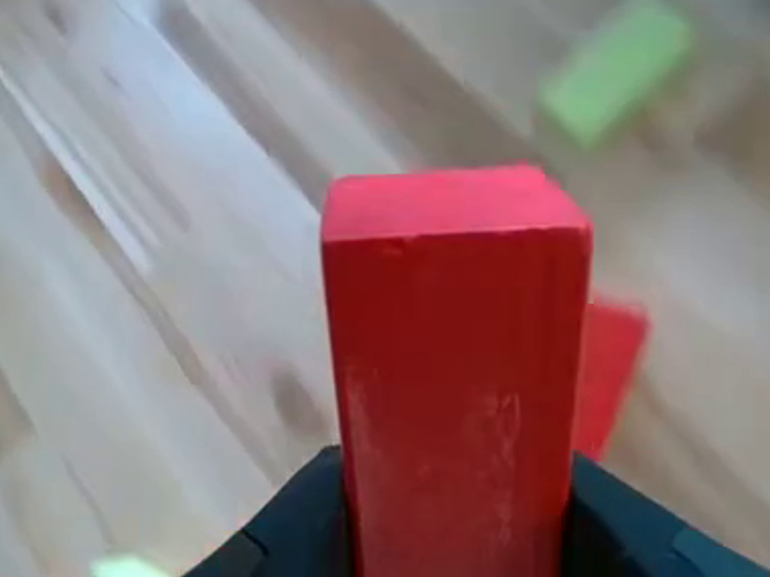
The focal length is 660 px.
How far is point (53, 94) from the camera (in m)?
0.37
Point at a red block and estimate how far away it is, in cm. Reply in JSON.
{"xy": [456, 381], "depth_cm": 7.9}
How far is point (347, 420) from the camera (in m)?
0.08
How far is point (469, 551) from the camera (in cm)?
8.9
